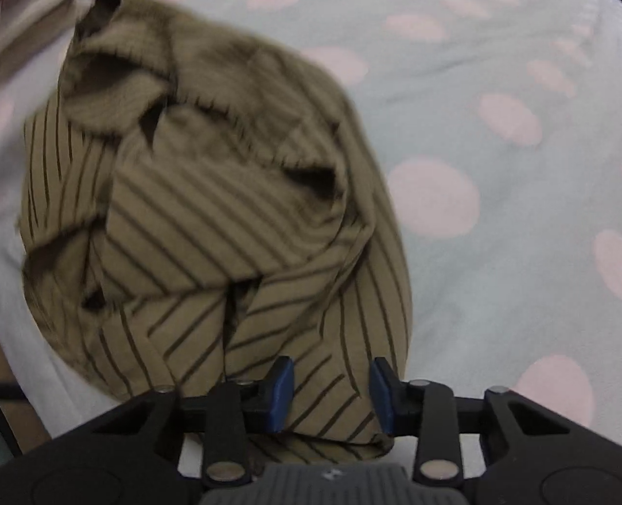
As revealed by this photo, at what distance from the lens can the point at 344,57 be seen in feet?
1.076

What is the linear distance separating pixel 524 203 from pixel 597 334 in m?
0.121

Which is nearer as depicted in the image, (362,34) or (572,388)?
(572,388)

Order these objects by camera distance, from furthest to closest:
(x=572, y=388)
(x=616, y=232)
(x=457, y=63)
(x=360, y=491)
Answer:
(x=457, y=63) > (x=616, y=232) > (x=572, y=388) > (x=360, y=491)

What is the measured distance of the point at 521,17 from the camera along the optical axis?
422mm

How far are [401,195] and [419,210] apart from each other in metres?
0.017

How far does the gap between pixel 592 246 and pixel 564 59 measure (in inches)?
13.04

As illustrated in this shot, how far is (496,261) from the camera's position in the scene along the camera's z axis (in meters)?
0.234

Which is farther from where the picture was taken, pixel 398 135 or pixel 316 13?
pixel 316 13

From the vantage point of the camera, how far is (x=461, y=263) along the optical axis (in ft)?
0.763

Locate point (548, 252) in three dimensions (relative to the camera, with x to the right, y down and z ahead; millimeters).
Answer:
(182, -3, 238)

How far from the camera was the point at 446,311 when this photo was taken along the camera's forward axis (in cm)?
21.8

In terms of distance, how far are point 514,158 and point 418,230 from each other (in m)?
0.130

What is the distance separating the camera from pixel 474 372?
0.657 ft

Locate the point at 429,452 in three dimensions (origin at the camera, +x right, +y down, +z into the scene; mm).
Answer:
(22, 37, 58)

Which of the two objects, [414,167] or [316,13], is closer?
[414,167]

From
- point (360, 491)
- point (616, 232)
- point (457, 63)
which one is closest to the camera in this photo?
point (360, 491)

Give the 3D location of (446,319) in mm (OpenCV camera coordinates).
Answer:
(85, 41, 216)

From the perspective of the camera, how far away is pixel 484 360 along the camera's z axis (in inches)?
8.02

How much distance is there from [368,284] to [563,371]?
0.161 m

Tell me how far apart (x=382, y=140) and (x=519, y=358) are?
19.2 cm

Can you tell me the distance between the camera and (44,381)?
19.5 centimetres

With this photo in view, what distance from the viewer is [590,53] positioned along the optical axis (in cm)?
40.3
